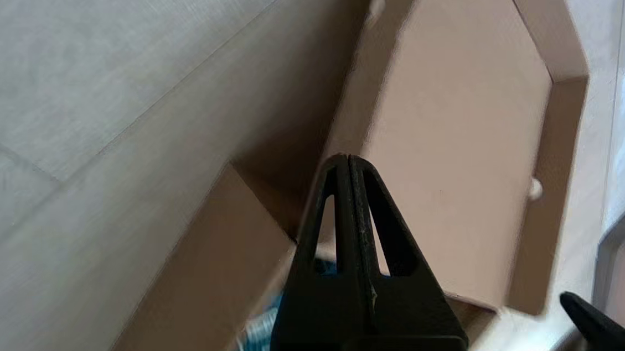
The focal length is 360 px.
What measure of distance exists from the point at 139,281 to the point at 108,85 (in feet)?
0.56

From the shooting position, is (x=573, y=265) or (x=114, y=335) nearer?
(x=114, y=335)

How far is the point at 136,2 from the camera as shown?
243 millimetres

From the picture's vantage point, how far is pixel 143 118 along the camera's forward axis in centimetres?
27.4

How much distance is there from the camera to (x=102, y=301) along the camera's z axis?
31.4 centimetres

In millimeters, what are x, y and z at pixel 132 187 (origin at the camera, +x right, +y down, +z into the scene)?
(-146, 10, 289)

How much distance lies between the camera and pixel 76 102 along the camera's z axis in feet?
0.82

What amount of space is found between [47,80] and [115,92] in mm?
40

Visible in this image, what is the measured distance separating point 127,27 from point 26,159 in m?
0.12

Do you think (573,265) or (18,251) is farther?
(573,265)

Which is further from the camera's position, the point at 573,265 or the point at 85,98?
the point at 573,265

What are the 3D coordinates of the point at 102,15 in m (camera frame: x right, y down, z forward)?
(-0.139, -0.106, 0.237)

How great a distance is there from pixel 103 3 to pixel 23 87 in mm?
75

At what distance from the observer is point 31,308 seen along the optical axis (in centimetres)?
29.0

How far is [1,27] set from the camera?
0.21 m

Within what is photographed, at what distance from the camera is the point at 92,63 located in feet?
0.80

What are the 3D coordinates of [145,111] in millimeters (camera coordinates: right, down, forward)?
(-128, -49, 273)

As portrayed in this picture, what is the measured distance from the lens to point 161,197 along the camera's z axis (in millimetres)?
299

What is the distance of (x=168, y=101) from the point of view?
0.28m

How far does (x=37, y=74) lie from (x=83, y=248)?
0.14m

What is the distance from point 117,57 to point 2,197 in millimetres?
128
